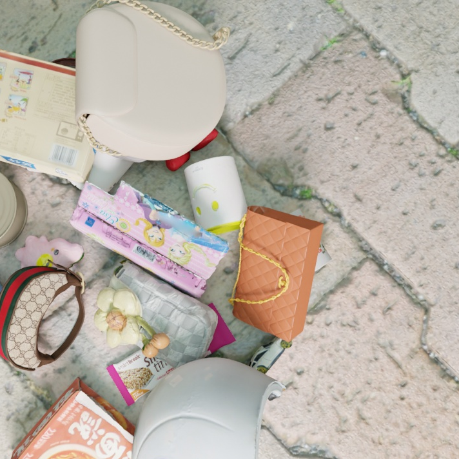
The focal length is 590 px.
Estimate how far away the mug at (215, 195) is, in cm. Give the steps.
Edges: (207, 158), (226, 232)
Actual size ≈ 11.7 cm
Apparent size = √((226 - 207)² + (232 - 158)²) = 76 px
Distance = focal length × actual size / apparent size = 590 × 11.7 / 76 = 90.8 cm
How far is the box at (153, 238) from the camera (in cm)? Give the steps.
Edges: (80, 194), (214, 270)
Actual size ≈ 22.7 cm
Apparent size = √((214 - 80)² + (270 - 194)²) = 154 px
Distance = focal length × actual size / apparent size = 590 × 22.7 / 154 = 87.0 cm
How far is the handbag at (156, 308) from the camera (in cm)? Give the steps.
Edges: (106, 287), (210, 344)
Actual size ≈ 17.2 cm
Apparent size = √((210 - 106)² + (344 - 287)²) = 119 px
Distance = focal length × actual size / apparent size = 590 × 17.2 / 119 = 85.3 cm
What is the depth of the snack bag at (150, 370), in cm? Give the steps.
Edges: (117, 387), (224, 321)
Actual size ≈ 19.5 cm
Apparent size = √((224 - 117)² + (387 - 321)²) = 126 px
Distance = focal length × actual size / apparent size = 590 × 19.5 / 126 = 91.3 cm
